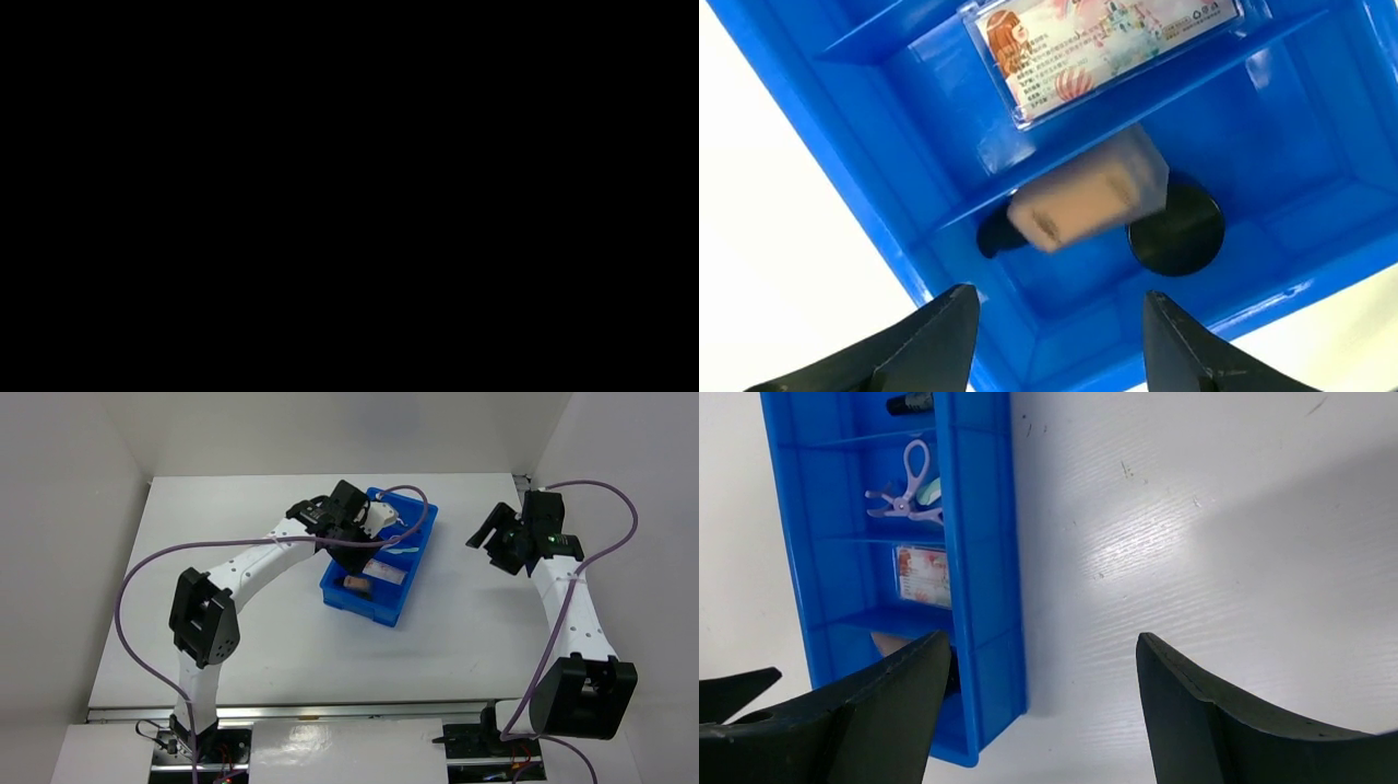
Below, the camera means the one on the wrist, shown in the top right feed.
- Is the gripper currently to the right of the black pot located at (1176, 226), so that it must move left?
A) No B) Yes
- A
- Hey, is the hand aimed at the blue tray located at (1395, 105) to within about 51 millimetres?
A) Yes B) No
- B
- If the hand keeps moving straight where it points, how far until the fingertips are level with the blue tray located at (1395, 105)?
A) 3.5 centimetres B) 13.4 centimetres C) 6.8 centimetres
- C
